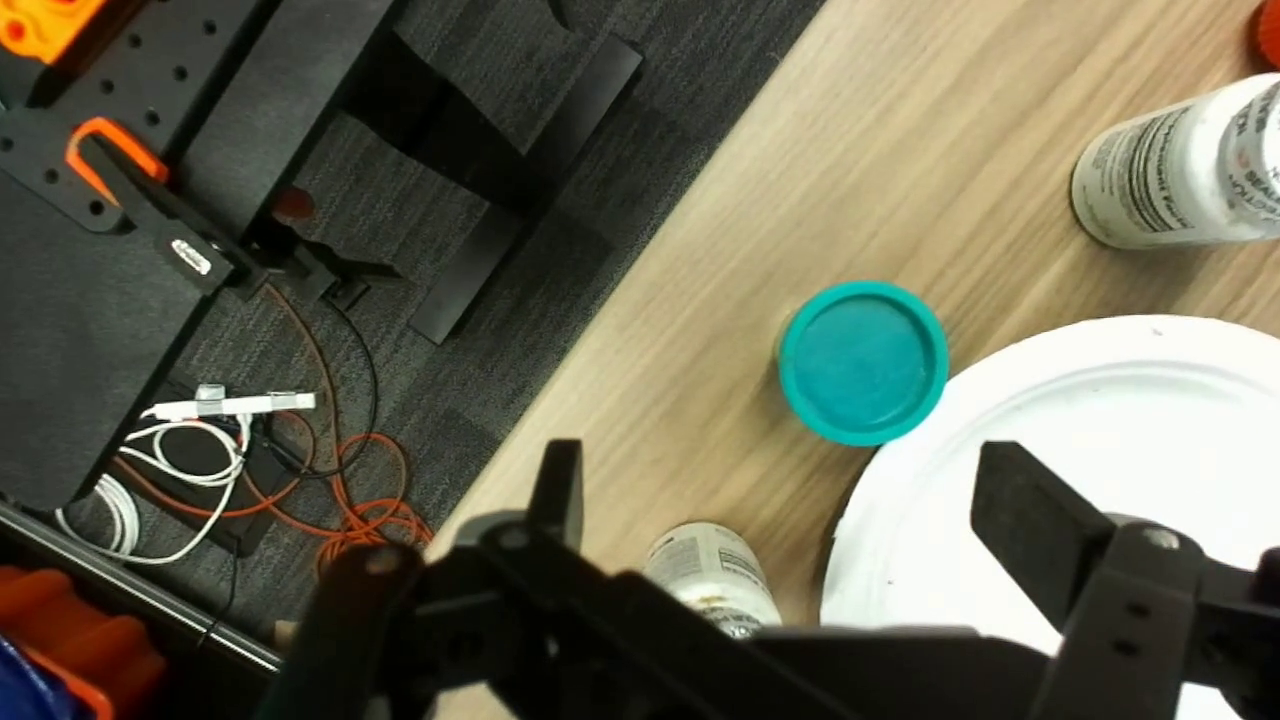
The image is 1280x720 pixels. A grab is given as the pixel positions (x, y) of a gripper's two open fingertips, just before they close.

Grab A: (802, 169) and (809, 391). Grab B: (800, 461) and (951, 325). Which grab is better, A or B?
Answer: B

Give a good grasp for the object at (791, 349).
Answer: [[804, 454], [874, 254]]

